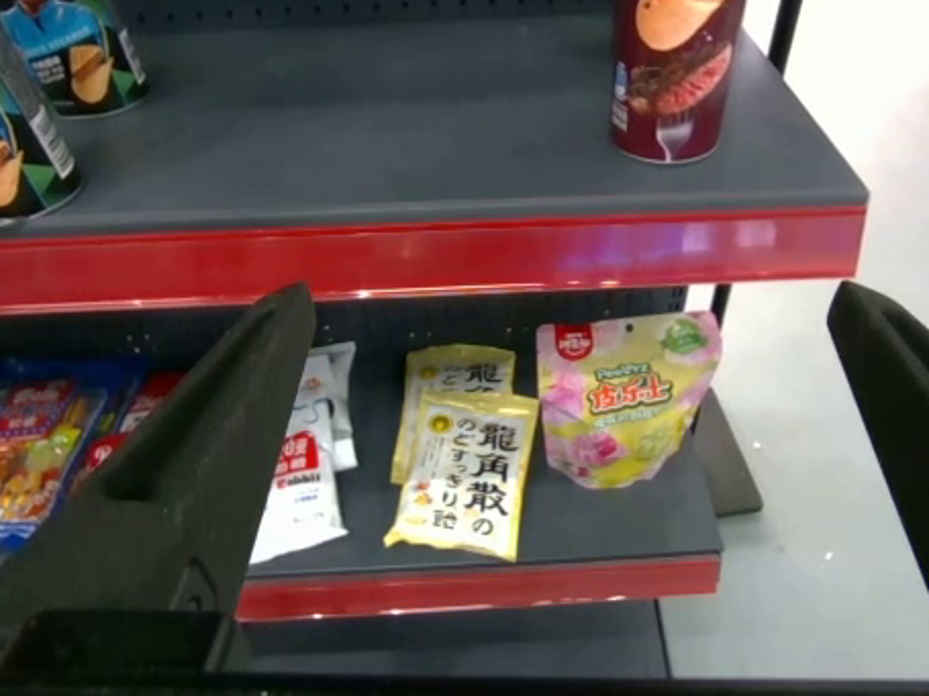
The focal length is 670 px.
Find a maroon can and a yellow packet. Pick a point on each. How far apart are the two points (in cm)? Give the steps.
Maroon can: pixel (678, 11), depth ≈ 33.0 cm
Yellow packet: pixel (462, 492), depth ≈ 71.0 cm
Offset across the image ≈ 36.0 cm
Depth offset = 71.0 - 33.0 = 38.0 cm
Straight-line distance = sqrt(offset across the image^2 + depth offset^2) = sqrt(36.0^2 + 38.0^2) = 52.3 cm
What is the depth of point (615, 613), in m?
0.871
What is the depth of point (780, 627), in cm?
117.7
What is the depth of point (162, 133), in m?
0.431
